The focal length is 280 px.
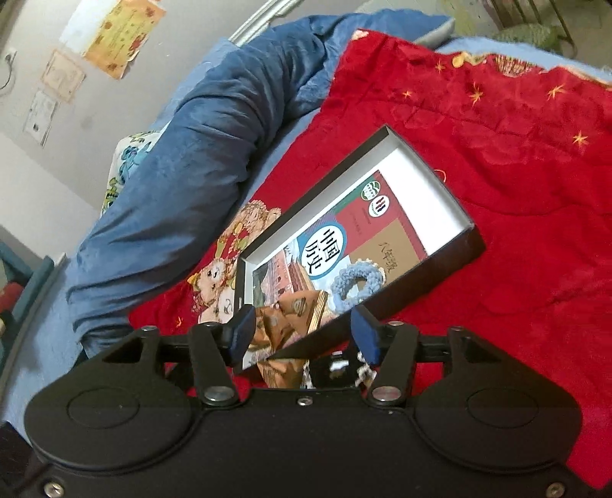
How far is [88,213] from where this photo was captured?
1.20m

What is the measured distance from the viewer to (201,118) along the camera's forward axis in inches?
24.27

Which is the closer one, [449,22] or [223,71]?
[449,22]

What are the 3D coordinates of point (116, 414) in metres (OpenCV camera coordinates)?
(-0.037, 0.034, 0.039)

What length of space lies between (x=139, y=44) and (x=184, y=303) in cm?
107.0

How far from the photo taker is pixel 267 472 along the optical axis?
0.111 ft

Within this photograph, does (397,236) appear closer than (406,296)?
No

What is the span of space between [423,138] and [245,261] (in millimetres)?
338

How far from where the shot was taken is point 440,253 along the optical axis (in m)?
0.20

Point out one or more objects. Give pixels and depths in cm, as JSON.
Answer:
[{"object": "red bedspread", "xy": [516, 160], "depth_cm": 21.0}, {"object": "black box", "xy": [464, 214], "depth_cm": 20.5}, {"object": "Chinese textbook", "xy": [360, 237], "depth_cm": 33.1}, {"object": "light blue scrunchie", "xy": [357, 282], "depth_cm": 28.7}]

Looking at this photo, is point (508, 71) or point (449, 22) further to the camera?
point (449, 22)

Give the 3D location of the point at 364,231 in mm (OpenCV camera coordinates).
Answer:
(71, -10, 330)

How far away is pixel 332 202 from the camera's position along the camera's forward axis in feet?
1.32

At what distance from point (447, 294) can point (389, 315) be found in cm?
5.9

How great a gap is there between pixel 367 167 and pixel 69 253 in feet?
4.38

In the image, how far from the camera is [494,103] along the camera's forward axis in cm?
25.0

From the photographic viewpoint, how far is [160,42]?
33.52 inches

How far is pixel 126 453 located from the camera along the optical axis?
3.1cm
